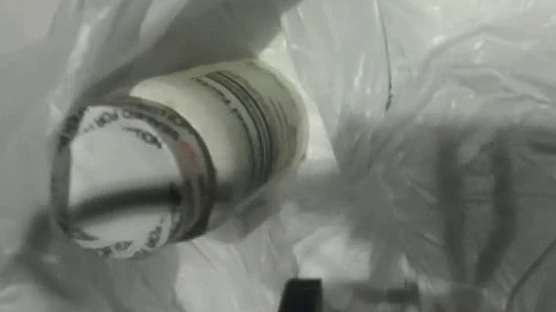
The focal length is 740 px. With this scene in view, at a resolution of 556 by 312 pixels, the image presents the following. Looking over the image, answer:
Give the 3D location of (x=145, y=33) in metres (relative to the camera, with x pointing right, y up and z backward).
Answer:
(-0.032, 0.030, -0.194)

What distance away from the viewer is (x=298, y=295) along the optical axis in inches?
5.70

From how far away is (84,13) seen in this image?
187 millimetres

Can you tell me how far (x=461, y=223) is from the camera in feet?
0.793

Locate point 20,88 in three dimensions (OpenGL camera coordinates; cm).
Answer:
(-6.1, 1.6, -19.1)

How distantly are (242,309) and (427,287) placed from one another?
7.1cm

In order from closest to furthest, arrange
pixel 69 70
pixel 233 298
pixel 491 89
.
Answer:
pixel 69 70
pixel 491 89
pixel 233 298

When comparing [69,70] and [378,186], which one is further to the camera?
[378,186]

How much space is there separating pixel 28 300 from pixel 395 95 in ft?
0.404

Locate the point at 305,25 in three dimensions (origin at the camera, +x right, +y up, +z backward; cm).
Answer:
(1.0, 4.2, -24.4)

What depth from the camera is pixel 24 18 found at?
0.288 meters

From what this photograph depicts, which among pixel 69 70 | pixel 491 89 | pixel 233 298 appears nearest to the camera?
pixel 69 70

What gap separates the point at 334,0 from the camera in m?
0.239

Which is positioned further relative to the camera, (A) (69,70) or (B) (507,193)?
(B) (507,193)

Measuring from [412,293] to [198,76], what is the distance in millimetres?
106

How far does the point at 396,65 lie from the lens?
0.236 metres

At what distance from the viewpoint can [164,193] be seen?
0.610ft

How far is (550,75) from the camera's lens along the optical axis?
0.223 meters

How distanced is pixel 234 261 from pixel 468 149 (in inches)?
3.76

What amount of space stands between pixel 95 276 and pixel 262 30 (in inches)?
3.61

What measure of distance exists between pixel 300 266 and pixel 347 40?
84 millimetres

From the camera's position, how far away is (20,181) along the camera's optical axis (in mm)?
196

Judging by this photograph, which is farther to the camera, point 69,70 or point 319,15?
point 319,15
